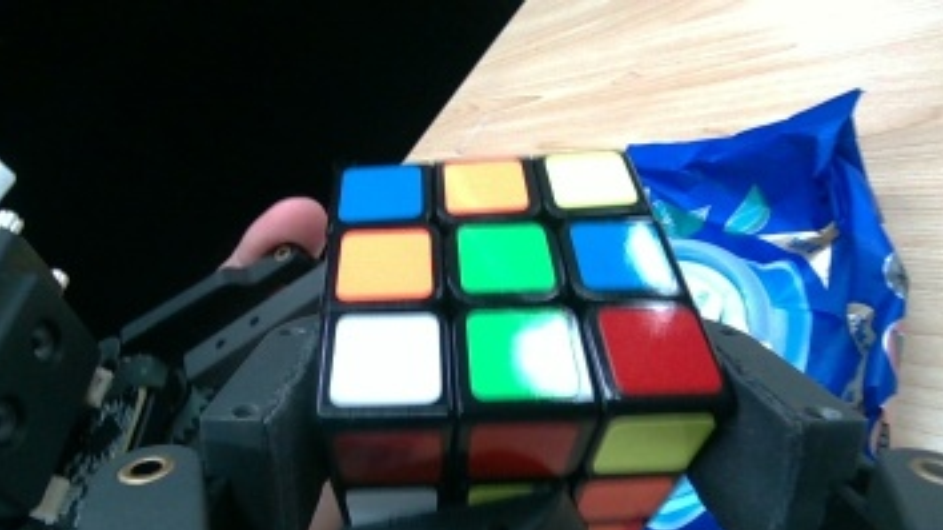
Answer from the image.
the cube at pixel <518, 320> width, estimated	5.2 cm
the cube at pixel <518, 320> depth (from camera)	7.9 cm
